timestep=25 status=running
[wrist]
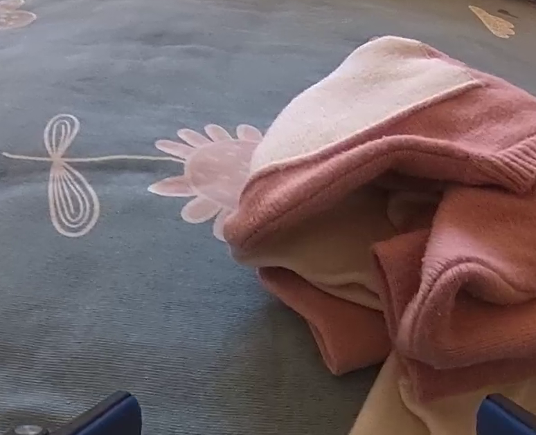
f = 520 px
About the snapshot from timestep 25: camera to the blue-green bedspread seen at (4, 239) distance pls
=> about 11.6 inches
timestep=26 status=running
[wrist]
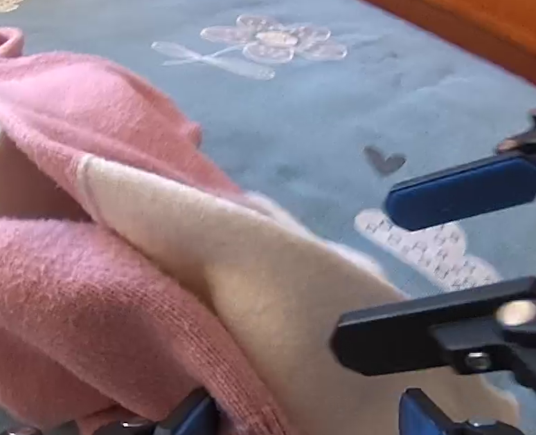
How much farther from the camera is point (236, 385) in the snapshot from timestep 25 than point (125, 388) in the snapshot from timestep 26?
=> 3.8 inches
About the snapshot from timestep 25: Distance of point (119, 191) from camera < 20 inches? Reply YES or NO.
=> YES
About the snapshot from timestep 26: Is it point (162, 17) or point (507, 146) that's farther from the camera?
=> point (162, 17)
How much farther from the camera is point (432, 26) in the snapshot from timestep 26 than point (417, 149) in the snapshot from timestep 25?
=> 20.8 inches
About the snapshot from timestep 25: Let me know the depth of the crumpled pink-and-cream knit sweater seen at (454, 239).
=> about 7.8 inches
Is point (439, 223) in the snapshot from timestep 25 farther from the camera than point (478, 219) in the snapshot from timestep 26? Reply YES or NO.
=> NO
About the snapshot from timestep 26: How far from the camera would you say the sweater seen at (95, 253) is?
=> about 5.6 inches
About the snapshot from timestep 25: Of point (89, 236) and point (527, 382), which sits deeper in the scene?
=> point (89, 236)
